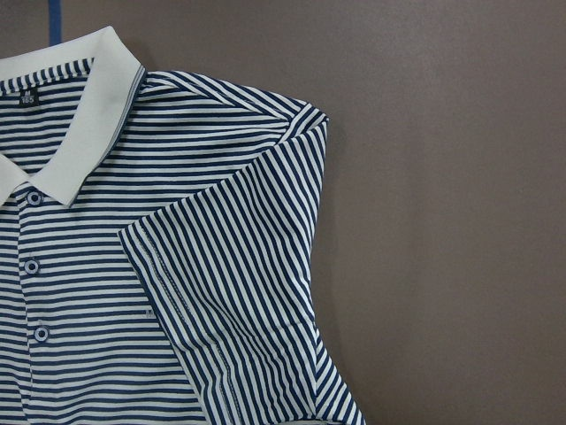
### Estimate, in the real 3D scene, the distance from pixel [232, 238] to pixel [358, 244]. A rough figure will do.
Approx. 9 centimetres.

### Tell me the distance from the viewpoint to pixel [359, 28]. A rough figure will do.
Approx. 28 centimetres.

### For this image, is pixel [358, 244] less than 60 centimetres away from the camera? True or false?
True.

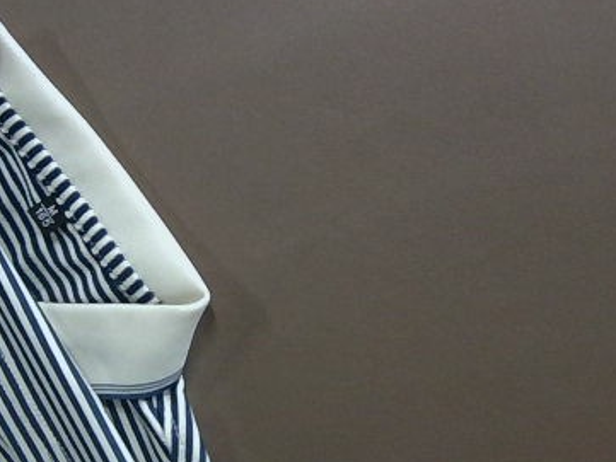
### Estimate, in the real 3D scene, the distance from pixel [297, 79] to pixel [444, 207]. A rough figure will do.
Approx. 8 centimetres.

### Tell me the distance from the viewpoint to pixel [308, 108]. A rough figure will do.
Approx. 33 centimetres.

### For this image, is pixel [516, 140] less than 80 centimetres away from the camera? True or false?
True.

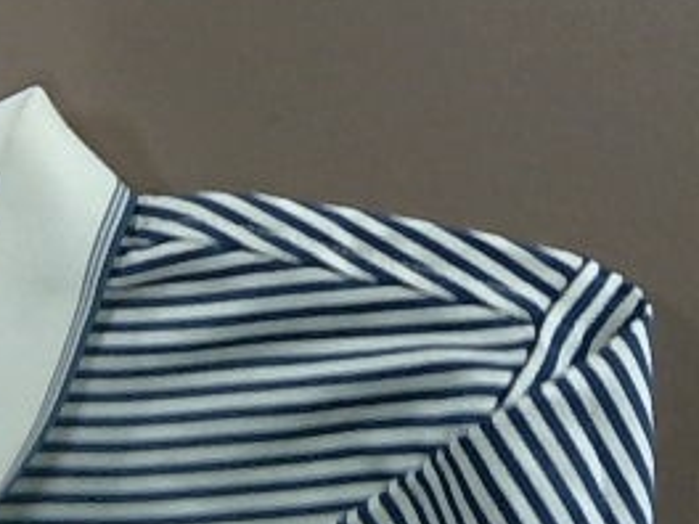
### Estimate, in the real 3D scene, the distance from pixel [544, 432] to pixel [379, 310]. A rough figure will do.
Approx. 5 centimetres.

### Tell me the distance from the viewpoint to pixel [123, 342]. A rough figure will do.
Approx. 32 centimetres.

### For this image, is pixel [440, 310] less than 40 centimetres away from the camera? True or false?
True.

